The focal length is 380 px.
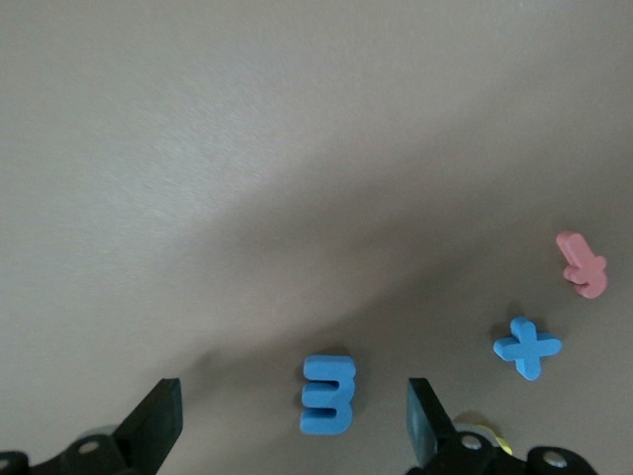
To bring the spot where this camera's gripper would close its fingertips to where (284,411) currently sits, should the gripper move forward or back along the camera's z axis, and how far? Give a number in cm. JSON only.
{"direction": "forward", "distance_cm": 2.1}

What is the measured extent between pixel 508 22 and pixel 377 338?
0.16 metres

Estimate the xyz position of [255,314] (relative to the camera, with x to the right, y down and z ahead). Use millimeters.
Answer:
(-30, 34, 179)

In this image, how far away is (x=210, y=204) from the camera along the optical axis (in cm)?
17.1

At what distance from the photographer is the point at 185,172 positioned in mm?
169

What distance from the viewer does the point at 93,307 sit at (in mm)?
173

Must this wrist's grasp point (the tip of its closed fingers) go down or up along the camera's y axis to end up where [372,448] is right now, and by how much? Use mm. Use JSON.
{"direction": "down", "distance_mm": 42}

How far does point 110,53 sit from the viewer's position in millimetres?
161

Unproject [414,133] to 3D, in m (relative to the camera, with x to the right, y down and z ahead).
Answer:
(0.043, -0.049, 0.174)

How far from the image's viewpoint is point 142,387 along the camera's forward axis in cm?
17.9

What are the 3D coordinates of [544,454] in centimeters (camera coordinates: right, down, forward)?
(5.8, 5.5, 9.8)

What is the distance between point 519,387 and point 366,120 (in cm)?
15.4

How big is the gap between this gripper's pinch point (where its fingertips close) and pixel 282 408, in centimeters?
2.9

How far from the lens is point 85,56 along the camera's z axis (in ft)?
0.53

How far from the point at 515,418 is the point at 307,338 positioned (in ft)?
0.38

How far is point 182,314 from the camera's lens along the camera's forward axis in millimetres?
176

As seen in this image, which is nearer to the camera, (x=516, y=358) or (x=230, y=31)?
(x=230, y=31)

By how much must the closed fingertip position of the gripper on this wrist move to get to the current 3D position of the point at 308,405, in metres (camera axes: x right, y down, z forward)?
(0.005, 0.014, 0.015)

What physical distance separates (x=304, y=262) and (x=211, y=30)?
10.9 centimetres

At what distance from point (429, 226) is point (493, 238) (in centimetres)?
3.2

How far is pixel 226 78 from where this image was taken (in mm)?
165

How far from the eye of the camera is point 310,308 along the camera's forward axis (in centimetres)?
18.0

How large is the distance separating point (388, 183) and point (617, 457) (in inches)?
7.53
